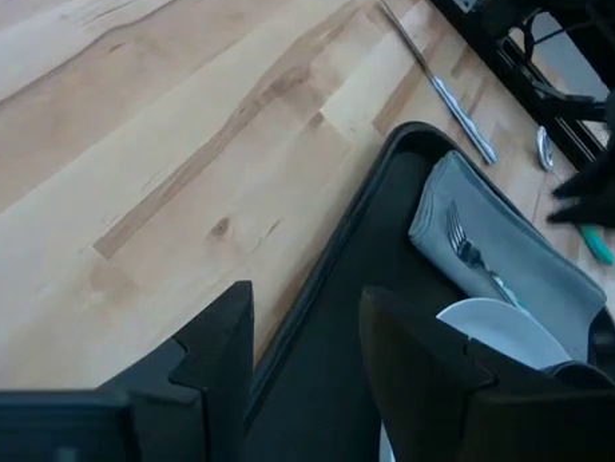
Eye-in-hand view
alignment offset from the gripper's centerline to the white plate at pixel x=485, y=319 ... right by 17.3 cm, down by 14.3 cm
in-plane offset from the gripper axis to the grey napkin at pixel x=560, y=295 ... right by 29.2 cm, down by 16.4 cm
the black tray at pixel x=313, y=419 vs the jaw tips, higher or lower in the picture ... lower
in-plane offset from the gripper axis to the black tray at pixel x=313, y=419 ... right by 1.8 cm, down by 15.3 cm
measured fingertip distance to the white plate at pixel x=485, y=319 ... 31.4 cm
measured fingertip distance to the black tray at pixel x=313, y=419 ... 19.4 cm
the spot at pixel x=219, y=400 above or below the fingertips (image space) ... below
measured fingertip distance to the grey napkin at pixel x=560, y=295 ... 44.8 cm
